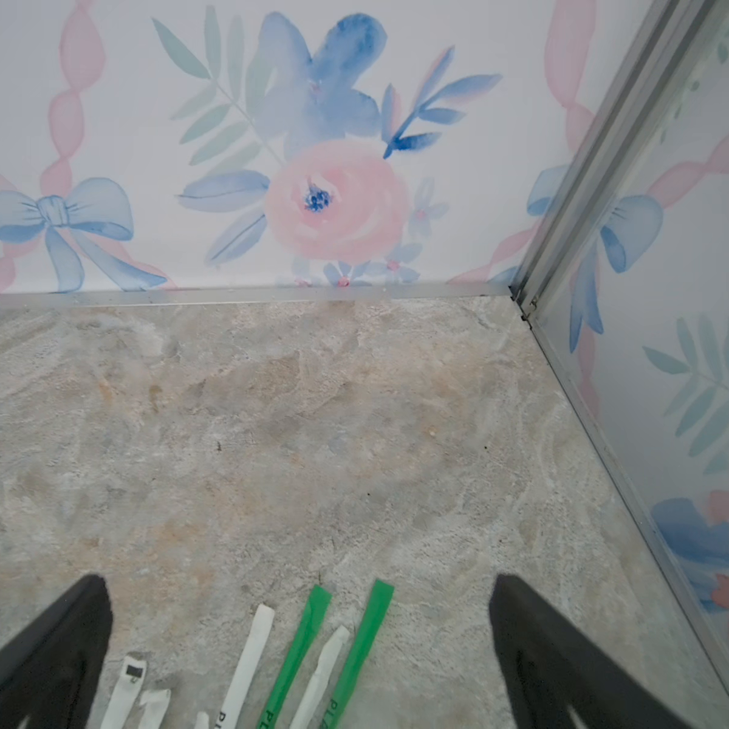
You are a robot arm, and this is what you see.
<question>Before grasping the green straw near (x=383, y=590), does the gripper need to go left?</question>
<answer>no</answer>
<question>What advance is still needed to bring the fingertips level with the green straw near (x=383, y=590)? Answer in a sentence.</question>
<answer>The green straw near (x=383, y=590) lies ahead of the gripper tips, along the gripper axis, by 4.5 in.</answer>
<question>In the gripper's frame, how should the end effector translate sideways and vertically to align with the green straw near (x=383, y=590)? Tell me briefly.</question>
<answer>Shift 1.7 in right and 6.0 in down.</answer>
